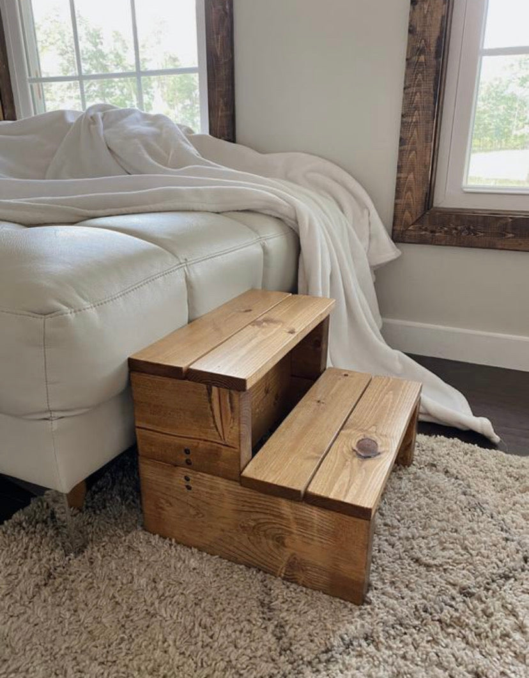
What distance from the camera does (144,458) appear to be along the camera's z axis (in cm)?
98

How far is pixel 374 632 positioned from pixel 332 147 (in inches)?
60.6

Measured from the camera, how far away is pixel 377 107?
1778 millimetres

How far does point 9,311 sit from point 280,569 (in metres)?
0.61

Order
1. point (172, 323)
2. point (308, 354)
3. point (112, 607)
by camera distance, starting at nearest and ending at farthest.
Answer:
point (112, 607) < point (172, 323) < point (308, 354)

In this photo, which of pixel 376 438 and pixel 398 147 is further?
pixel 398 147

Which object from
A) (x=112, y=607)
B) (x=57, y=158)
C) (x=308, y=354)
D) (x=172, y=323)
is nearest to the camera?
(x=112, y=607)

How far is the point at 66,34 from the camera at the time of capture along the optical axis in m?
2.25

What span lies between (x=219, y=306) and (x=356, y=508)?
1.77ft

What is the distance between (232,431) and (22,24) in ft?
7.54

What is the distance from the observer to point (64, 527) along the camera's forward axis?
0.96m

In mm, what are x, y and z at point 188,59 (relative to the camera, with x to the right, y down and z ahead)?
(-294, -1077, 2062)

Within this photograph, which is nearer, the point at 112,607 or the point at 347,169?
the point at 112,607

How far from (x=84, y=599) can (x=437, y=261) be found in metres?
1.50

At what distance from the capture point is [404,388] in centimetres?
120

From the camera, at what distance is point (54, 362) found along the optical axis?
797 mm

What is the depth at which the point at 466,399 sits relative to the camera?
160cm

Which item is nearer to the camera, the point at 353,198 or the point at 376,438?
the point at 376,438

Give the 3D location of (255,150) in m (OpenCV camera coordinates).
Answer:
(-0.03, -0.70, 1.99)

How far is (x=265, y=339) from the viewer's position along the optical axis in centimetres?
98

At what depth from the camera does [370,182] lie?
186cm

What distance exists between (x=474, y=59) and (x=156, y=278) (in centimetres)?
132

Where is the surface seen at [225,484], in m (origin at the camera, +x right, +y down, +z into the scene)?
(-0.07, 0.25, 0.92)
